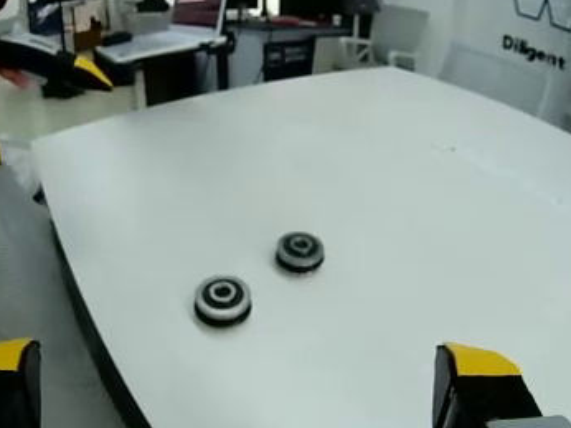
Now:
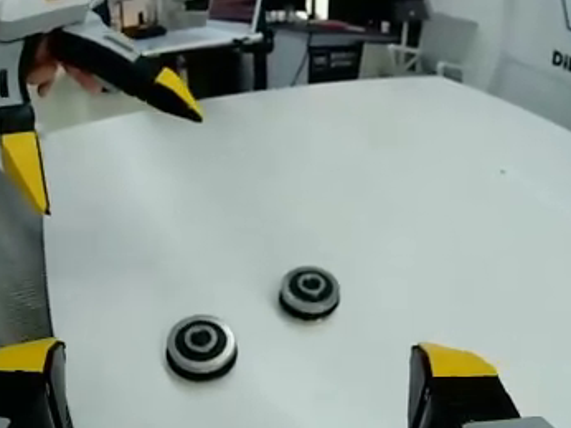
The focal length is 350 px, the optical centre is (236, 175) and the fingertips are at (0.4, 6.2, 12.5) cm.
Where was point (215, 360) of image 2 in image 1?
[236, 308]
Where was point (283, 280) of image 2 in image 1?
[277, 242]
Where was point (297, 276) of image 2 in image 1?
[289, 239]
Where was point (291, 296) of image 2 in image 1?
[285, 254]
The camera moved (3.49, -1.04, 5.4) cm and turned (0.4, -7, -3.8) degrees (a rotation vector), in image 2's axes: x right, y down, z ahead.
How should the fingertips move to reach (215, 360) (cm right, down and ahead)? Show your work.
In image 1: (236, 308)
Lens distortion: large, but it mostly cancels out here
Without the rotation = (236, 308) rotated by (-0.4, 7, 3.8) degrees = (270, 313)
Shift in x = 270 − 215 = 55 px
Pixels from centre = 270 − 236 = 34 px
Depth = (focal length × move right − pixels from centre × move ahead) / shift = (350 × 3.49 − 34 × 5.4) / 55 = (1221.5 − 183.6) / 55 = 1037.9 / 55 = 18.9 cm
Right of the camera ≈ -1.3 cm
Down from the camera ≈ 11.1 cm
Offset = (right, down, depth) − fingertips = (-1.3, 11.1, 18.9) − (0.4, 6.2, 12.5) = (-1.7, 4.9, 6.4) cm
Between the fingers? no
